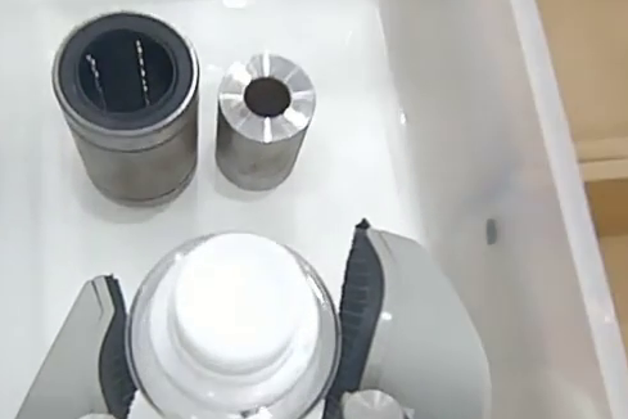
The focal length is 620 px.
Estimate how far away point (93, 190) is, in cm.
27.5
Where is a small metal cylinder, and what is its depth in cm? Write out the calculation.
Location: (262, 122)
Edges: (218, 119), (310, 125)
Size in pixels = √((310 - 218)² + (125 - 119)²) = 92 px
True size ≈ 3.5 cm
Depth = focal length · true size / size in pixels = 620 · 3.5 / 92 = 23.6 cm
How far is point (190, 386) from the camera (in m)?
0.11
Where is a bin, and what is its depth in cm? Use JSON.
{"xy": [523, 13], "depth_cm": 20.0}
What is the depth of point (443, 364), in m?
0.11
